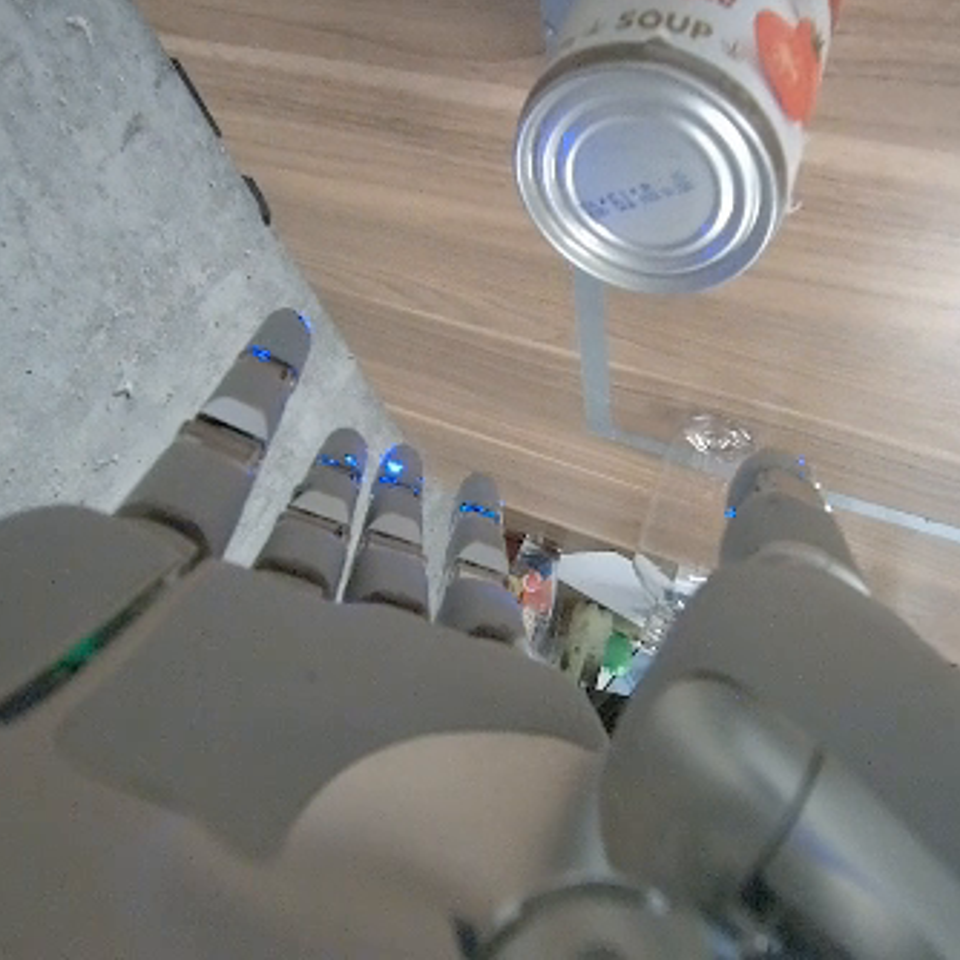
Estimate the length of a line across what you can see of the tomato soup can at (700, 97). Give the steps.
True size ≈ 5.5 cm
Edge pixels: (552, 60), (806, 124)
Size in pixels = √((806 - 552)² + (124 - 60)²) = 262 px
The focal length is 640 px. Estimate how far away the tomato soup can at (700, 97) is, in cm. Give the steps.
Distance = focal length × true size / size in pixels = 640 × 5.5 / 262 = 13.4 cm
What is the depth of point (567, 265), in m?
0.343
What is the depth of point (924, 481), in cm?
38.2
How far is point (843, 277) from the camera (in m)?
0.280
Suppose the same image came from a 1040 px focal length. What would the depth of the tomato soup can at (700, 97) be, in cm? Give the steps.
Distance = focal length × true size / size in pixels = 1040 × 5.5 / 262 = 21.8 cm
